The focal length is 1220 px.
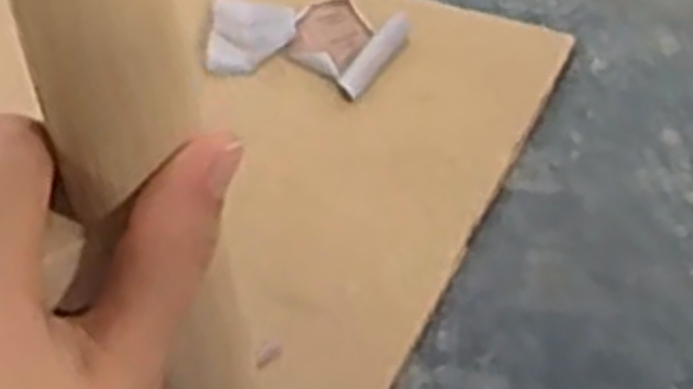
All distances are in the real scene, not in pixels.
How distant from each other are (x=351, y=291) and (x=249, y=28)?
0.38 meters

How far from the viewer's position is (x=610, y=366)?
1.12 m

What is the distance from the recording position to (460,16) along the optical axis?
1.41 meters

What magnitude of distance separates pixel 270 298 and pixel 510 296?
0.761 ft

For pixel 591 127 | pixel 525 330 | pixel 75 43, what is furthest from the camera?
pixel 591 127

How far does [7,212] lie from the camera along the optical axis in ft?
0.94

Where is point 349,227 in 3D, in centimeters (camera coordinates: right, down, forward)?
(0.4, 3.4, 124.4)

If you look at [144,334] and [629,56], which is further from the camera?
[629,56]

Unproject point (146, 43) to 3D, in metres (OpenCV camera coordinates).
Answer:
(-0.046, -0.035, 0.285)

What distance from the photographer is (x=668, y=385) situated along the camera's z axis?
110.1 centimetres

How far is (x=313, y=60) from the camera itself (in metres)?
1.40

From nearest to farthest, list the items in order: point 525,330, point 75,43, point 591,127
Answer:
point 75,43, point 525,330, point 591,127

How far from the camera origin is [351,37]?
1412 mm

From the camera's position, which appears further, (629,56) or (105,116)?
(629,56)

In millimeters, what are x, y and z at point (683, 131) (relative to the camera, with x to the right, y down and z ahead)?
(362, -67, 1286)

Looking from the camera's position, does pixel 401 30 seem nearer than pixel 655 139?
No

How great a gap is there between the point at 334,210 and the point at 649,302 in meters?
0.33

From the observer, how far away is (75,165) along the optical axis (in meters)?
0.30

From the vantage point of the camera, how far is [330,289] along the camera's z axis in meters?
1.19

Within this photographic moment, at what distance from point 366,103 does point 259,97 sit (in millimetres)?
120

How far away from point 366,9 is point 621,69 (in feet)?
1.01

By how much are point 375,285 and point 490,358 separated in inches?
5.31

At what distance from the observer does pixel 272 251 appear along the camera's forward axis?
47.90 inches
